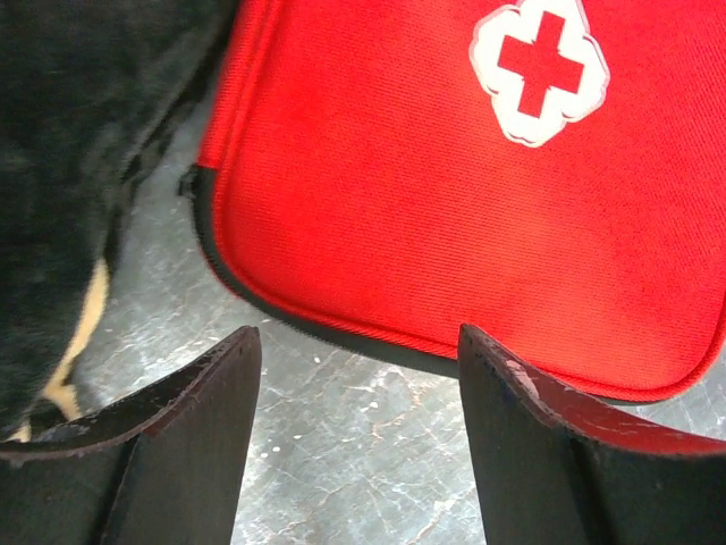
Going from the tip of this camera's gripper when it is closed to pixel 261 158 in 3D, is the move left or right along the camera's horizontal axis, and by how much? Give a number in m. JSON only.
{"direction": "left", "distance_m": 0.036}

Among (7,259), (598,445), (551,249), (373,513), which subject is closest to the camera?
(598,445)

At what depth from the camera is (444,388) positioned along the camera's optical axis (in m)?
0.294

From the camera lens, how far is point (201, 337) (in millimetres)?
269

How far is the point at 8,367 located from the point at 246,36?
0.476ft

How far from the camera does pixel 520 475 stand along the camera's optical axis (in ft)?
0.293

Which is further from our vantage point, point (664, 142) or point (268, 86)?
point (664, 142)

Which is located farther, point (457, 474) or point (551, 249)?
point (457, 474)

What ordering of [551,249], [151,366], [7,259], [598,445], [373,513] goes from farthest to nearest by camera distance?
[373,513] → [151,366] → [551,249] → [7,259] → [598,445]

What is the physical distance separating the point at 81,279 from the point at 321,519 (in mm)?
188

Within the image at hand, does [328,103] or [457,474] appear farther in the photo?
[457,474]

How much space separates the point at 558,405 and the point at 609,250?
14.3cm

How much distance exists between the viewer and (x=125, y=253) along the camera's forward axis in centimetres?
26.1

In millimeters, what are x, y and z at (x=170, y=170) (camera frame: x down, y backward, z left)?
(-55, -264, 104)

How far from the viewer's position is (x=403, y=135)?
0.619 feet

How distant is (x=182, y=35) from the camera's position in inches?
7.27

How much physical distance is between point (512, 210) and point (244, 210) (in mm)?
105

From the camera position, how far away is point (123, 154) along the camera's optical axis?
18.2 cm

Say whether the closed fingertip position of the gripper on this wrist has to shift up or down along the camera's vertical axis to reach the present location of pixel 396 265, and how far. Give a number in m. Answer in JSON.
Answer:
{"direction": "up", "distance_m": 0.022}

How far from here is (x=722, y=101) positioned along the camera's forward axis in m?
0.213

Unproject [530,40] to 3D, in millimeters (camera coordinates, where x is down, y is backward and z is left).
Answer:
(-93, -196, -67)

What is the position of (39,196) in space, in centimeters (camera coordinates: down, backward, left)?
(-2.5, -16.1, 10.7)

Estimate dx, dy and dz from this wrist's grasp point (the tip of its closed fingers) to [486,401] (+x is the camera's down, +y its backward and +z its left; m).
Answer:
(0.011, 0.036, -0.030)

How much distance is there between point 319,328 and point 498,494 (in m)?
0.101

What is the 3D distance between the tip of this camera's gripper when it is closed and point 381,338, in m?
0.043

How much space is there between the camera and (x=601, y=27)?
20.3 cm

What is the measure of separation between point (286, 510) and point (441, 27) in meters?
0.259
